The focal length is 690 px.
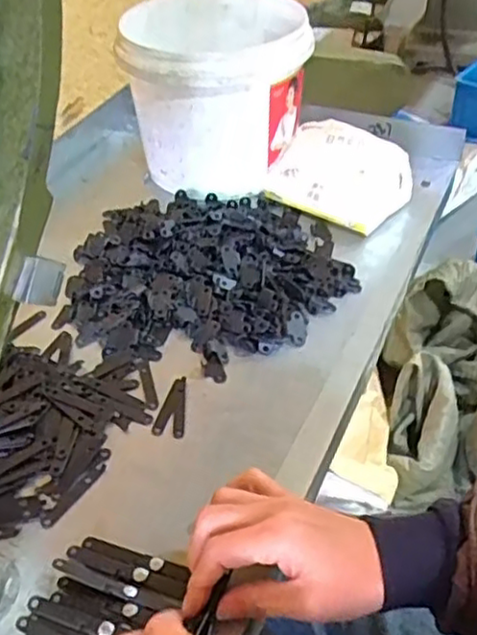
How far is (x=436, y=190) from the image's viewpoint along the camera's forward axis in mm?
721

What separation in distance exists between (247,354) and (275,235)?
0.509 ft

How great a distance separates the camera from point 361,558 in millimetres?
360

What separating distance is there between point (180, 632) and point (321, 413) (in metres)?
0.213

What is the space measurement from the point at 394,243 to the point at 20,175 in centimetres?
44.1

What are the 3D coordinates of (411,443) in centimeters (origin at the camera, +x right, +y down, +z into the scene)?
(34.3, 25.0, 138.5)

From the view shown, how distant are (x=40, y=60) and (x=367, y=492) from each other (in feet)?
3.656

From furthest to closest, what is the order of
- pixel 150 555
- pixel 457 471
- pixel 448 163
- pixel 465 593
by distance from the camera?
pixel 457 471 > pixel 448 163 > pixel 150 555 > pixel 465 593

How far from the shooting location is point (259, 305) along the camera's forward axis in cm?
56.7

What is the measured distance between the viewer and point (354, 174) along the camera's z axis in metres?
0.630

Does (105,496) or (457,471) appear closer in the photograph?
(105,496)

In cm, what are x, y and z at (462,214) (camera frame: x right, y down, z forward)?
(63.9, -29.5, 198.6)

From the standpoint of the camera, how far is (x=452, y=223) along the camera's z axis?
1.941 m

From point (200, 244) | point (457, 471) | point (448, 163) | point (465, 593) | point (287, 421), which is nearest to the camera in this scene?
point (465, 593)

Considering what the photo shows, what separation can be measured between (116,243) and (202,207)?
0.091 m

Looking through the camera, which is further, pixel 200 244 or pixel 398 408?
pixel 398 408

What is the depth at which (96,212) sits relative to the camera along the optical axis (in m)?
0.698

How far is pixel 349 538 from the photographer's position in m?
0.366

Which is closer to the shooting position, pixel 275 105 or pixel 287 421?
pixel 287 421

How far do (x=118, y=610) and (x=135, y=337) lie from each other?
0.725 feet

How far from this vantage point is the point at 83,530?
0.429 m

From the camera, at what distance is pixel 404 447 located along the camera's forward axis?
4.514 feet

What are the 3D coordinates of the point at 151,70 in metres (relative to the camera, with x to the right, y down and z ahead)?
(-0.079, -0.222, 0.621)
